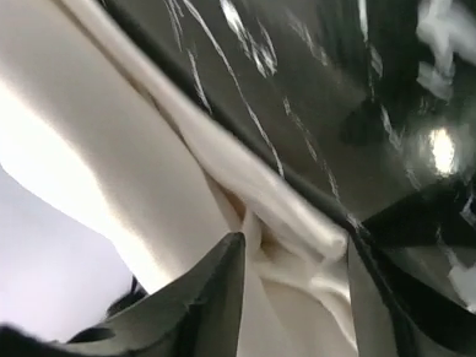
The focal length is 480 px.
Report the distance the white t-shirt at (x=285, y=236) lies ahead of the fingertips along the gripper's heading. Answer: 1.2 cm
